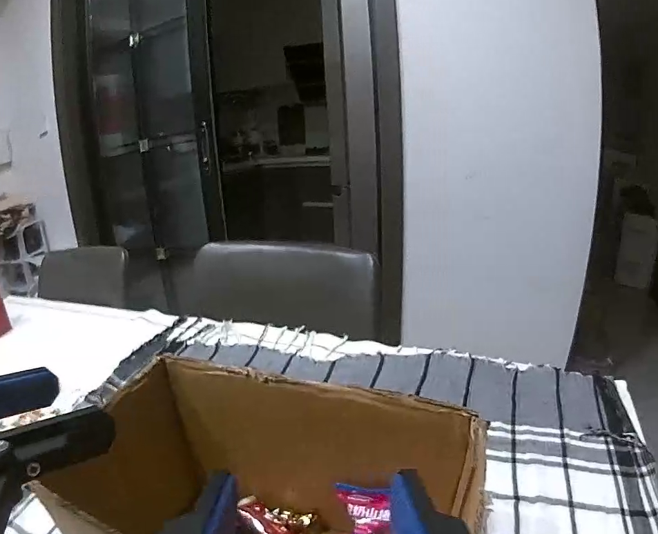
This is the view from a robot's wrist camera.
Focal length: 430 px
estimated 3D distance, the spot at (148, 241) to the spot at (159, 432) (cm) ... 174.4
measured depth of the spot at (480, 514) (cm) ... 15.5
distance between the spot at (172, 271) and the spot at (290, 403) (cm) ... 175.3
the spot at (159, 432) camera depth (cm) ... 28.9
